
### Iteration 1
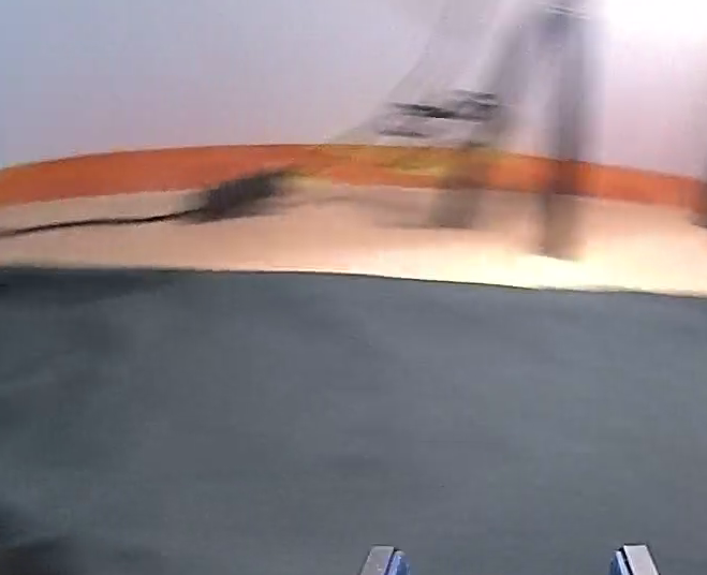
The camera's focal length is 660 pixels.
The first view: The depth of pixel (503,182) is 0.506 meters.
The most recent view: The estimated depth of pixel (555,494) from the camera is 0.258 meters.

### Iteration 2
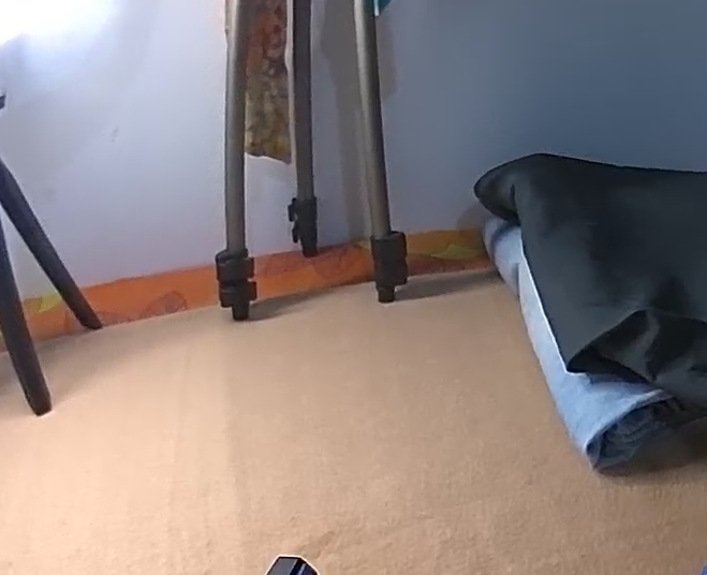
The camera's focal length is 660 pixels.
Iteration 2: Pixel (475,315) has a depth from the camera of 0.456 meters.
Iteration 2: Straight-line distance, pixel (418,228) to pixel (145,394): 0.286 meters.
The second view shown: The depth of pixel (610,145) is 0.577 meters.
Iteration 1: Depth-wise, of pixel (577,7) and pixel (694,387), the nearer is pixel (694,387).
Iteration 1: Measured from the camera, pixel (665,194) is 0.518 meters away.
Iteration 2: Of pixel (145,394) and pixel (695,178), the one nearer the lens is pixel (145,394).
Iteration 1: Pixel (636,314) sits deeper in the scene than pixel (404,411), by 0.062 meters.
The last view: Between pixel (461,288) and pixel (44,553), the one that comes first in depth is pixel (44,553).
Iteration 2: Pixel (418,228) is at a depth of 0.582 meters.
